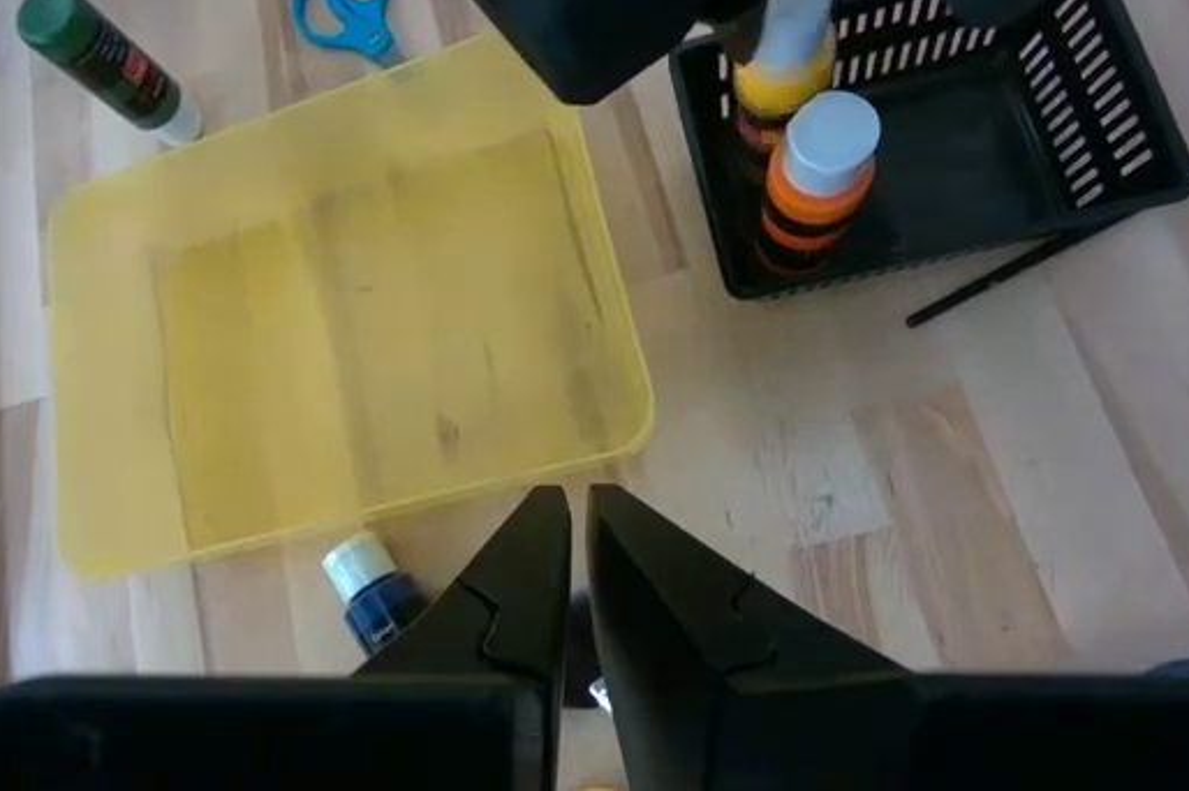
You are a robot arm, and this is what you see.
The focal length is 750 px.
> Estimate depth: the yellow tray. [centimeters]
37.2 centimetres
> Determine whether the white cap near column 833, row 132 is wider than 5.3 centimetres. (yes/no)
no
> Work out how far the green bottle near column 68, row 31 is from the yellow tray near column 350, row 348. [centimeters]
19.1 centimetres
